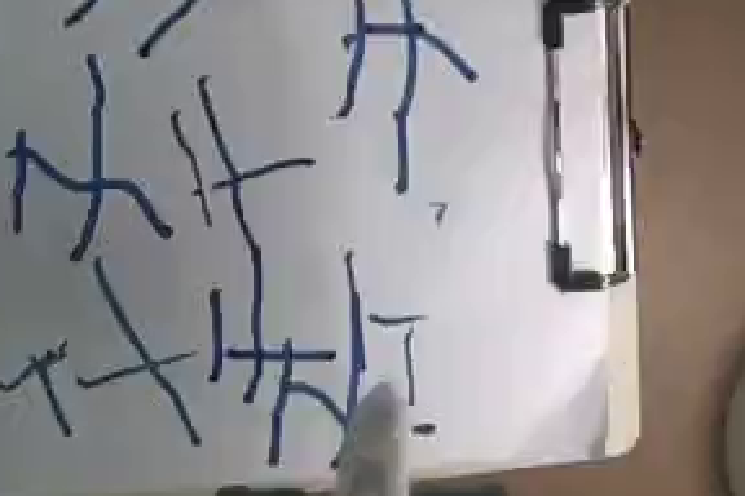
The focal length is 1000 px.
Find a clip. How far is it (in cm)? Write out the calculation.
Position in the image: (583, 145)
Edge pixels: (544, 142), (634, 138)
Size in the image = √((634 − 544)² + (142 − 138)²) = 90 px
Physical size ≈ 3.0 cm
Depth = focal length × physical size ÷ size in the image = 1000 × 3.0 ÷ 90 = 33.3 cm
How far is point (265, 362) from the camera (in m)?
0.327
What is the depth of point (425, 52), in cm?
31.2
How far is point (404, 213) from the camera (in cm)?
32.2
